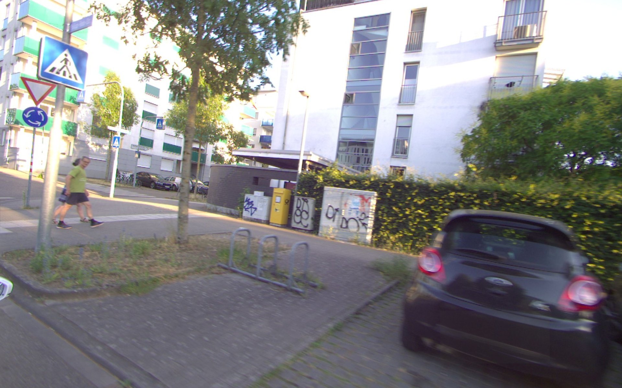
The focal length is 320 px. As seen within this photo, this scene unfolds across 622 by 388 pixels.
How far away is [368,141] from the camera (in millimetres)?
19484

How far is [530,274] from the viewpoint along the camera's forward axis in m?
2.57

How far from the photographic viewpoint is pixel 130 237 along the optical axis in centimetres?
634

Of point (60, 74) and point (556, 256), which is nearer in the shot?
point (556, 256)

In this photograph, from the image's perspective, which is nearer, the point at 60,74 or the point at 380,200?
the point at 60,74

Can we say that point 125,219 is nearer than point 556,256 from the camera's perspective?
No

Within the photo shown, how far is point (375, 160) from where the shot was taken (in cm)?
1788

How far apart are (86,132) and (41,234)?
25.2m

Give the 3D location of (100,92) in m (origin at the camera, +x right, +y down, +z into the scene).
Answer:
(-20.64, -10.32, 31.20)

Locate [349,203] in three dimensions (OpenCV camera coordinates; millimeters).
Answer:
(1115, 12, 9617)

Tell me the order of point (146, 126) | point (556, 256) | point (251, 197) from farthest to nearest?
1. point (146, 126)
2. point (251, 197)
3. point (556, 256)

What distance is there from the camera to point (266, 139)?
5591cm

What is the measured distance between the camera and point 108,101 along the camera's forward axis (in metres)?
25.7

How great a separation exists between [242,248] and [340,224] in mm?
3606

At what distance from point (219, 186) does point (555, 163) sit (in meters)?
11.9

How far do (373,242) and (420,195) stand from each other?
1883 mm

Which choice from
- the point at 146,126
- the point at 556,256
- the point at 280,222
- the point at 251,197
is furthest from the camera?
the point at 146,126

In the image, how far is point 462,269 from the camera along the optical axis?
109 inches

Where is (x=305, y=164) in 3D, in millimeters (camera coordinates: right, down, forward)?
(-257, -1463, 12613)

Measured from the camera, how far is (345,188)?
1003 centimetres

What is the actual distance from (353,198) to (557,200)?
4905 millimetres

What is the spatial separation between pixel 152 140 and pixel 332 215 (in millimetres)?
33235

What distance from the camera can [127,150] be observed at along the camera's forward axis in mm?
34032
